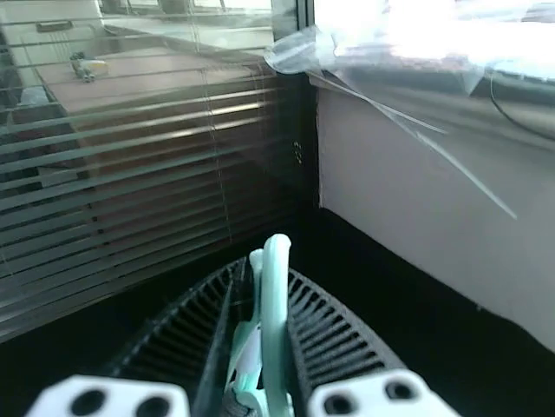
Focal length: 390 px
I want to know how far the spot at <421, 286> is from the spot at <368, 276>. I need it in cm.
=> 8.0 cm
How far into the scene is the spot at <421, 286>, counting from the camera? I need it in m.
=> 0.602 m
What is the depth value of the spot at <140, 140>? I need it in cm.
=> 55.6 cm
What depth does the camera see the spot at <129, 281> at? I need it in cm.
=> 64.0 cm
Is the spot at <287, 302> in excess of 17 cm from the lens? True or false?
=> false
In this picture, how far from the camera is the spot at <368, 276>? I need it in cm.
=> 63.4 cm
